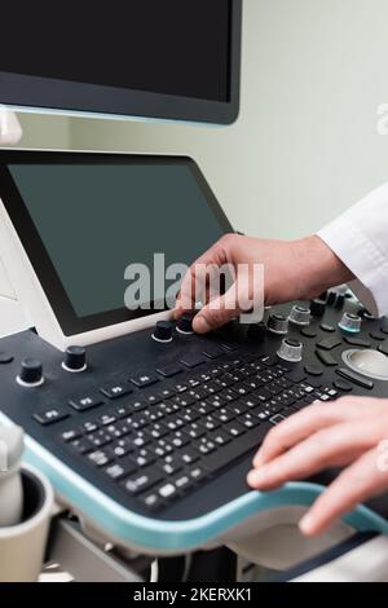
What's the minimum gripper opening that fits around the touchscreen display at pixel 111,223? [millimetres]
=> 228 millimetres
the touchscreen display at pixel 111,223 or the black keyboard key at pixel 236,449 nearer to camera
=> The black keyboard key
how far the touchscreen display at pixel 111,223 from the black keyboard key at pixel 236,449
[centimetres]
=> 32.2 centimetres
